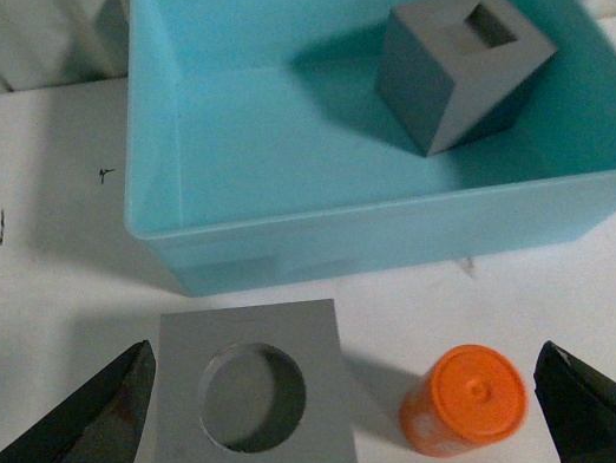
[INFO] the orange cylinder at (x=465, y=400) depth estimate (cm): 22
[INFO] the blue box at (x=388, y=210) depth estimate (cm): 25
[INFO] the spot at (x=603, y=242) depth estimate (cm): 36
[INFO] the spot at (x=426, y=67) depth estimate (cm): 35
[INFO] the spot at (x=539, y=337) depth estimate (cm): 32
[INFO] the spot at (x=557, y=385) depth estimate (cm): 9
